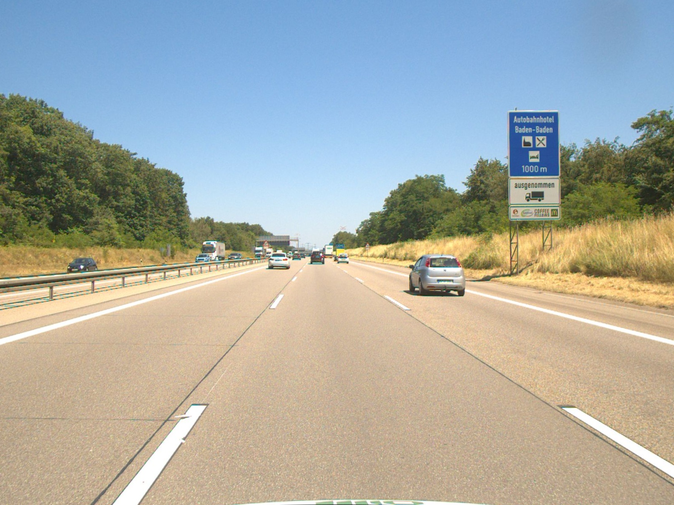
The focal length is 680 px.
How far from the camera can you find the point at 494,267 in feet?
148

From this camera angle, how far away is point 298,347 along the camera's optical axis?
11.1m

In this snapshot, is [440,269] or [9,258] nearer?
[440,269]

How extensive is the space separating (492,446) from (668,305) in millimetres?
16434

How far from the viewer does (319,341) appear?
38.7ft

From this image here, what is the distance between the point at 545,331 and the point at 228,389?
7.95 meters

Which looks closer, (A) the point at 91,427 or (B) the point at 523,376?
(A) the point at 91,427

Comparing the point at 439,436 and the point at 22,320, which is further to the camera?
the point at 22,320

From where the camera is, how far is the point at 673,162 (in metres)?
64.8

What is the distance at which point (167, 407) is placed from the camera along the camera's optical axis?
6.66 m

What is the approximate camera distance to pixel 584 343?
11.9m

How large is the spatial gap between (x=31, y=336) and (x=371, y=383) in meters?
7.11

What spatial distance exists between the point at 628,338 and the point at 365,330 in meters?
4.89

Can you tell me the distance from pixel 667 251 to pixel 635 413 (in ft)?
65.3

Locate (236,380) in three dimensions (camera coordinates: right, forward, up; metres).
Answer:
(-1.22, 8.23, -1.47)

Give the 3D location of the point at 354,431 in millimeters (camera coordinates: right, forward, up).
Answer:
(150, 5985, -1500)

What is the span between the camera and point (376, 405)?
22.7 ft

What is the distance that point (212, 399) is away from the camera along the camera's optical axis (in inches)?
279

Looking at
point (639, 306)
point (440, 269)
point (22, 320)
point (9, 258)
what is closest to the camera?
point (22, 320)

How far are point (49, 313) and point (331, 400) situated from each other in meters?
11.7

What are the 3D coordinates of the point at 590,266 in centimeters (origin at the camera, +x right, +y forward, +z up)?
(1132, 3037, -60)

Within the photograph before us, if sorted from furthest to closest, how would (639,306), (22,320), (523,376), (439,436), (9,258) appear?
(9,258) → (639,306) → (22,320) → (523,376) → (439,436)

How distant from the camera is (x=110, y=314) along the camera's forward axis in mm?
16195
